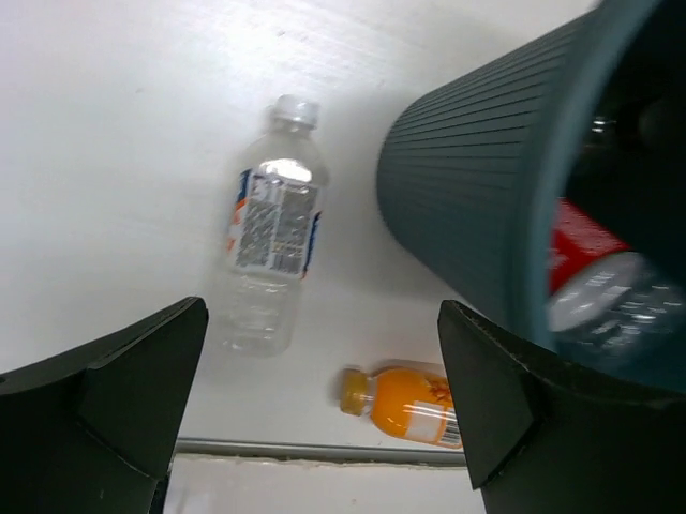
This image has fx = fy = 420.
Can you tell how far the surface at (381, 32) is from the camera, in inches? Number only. 13.5
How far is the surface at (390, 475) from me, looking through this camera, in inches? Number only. 18.1
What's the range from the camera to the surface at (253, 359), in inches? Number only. 15.4
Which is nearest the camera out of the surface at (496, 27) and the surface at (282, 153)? surface at (282, 153)
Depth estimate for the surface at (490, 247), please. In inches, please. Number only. 6.4
